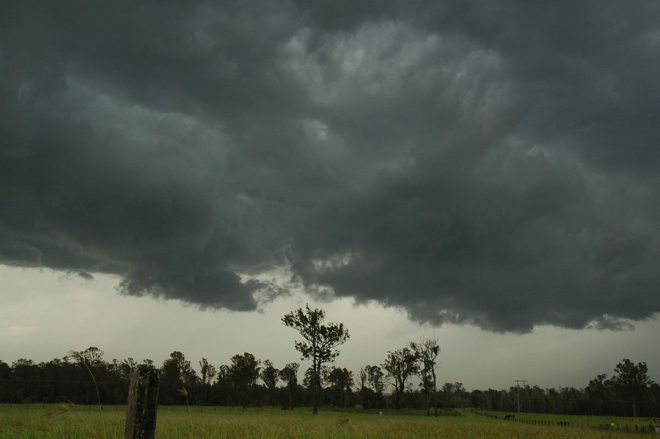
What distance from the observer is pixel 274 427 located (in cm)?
2617

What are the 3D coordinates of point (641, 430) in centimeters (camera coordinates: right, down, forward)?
(4237, 2873, 5703)

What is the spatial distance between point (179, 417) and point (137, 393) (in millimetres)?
37767

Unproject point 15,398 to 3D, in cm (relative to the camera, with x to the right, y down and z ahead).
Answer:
(-5603, 3176, 7450)

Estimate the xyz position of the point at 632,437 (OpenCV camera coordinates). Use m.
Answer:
(27.75, 19.99, 38.38)

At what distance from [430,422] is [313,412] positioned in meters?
33.7

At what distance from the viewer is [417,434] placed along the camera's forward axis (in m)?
24.6

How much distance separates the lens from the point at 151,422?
4.81 m

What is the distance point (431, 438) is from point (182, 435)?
506 inches

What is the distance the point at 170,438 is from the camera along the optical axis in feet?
50.7

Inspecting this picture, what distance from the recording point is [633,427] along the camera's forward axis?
62312 mm

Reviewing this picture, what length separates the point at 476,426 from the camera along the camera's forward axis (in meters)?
37.6

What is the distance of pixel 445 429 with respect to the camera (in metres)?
31.5

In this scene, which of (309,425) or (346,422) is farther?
(309,425)

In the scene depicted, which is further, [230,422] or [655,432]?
[655,432]

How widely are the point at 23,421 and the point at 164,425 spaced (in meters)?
11.1

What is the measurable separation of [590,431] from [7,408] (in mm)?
68758

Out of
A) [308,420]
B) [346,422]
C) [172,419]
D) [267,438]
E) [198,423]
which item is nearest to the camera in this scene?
[346,422]

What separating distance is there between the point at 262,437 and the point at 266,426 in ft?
37.6

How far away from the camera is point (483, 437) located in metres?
23.9

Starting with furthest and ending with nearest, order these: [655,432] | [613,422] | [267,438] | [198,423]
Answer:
[613,422] → [655,432] → [198,423] → [267,438]

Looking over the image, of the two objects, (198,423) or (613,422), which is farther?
(613,422)

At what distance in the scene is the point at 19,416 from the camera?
33.0m
